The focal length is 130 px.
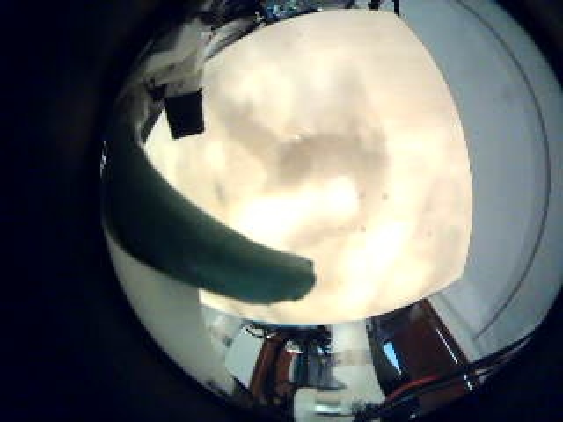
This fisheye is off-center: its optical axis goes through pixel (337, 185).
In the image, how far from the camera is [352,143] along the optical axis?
0.20 m

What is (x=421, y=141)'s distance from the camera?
20.1cm

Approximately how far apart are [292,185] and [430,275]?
0.35m

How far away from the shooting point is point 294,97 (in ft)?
0.64

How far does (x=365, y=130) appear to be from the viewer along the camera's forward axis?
20.0cm

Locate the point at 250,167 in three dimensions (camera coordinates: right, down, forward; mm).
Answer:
(-152, -31, 202)

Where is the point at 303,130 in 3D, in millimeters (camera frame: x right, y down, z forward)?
(-56, -88, 198)

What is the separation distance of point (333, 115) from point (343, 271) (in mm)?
274

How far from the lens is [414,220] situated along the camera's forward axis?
0.21 m

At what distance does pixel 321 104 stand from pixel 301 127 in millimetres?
50

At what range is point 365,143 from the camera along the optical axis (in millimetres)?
201

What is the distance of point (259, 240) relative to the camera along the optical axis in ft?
0.69

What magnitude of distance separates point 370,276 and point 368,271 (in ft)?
0.05

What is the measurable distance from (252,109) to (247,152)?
8.1 centimetres

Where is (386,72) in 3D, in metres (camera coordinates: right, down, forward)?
(0.090, -0.213, 0.191)

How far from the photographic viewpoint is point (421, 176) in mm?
208

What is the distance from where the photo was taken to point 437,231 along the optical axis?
0.22m

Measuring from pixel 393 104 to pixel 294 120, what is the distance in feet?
0.56
